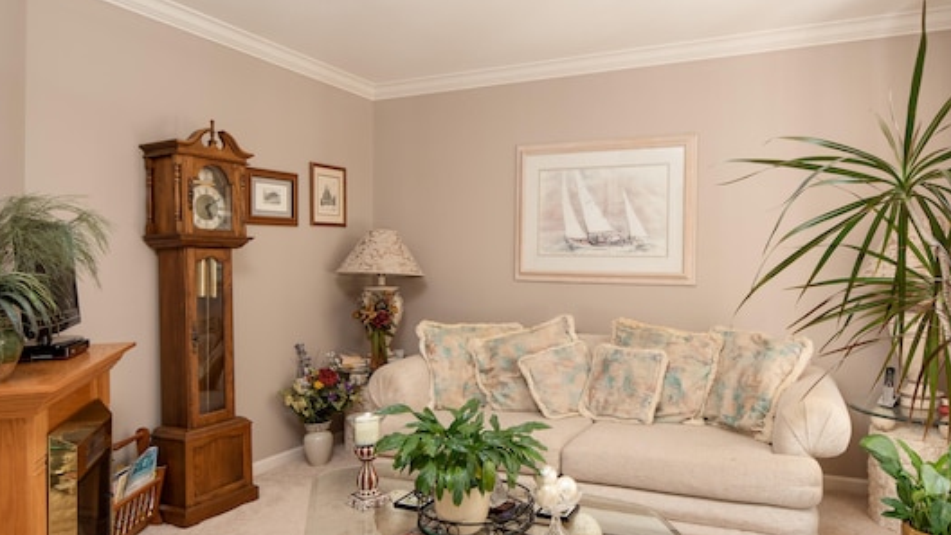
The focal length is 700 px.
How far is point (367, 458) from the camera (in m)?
2.500
